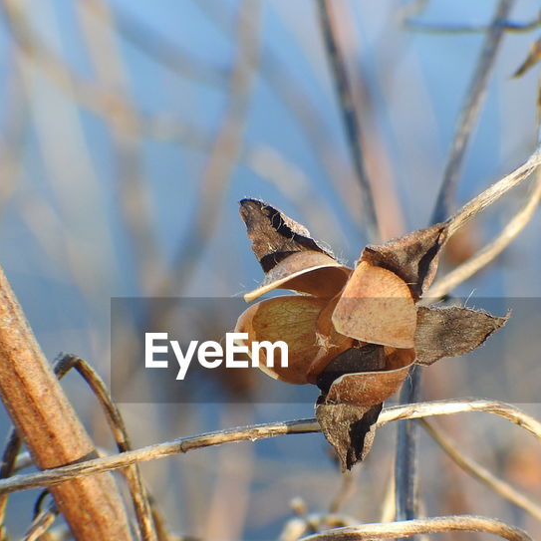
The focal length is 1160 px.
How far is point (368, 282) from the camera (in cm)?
6.1
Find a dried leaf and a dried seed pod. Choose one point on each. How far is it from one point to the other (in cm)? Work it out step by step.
Dried leaf: at (358, 398), depth: about 6.1 cm
Dried seed pod: at (351, 321), depth: about 6.0 cm
Offset across the image: about 0.4 cm
Depth offset = 6.1 - 6.0 = 0.1 cm
Straight-line distance = sqrt(offset across the image^2 + depth offset^2) = sqrt(0.4^2 + 0.1^2) = 0.4 cm
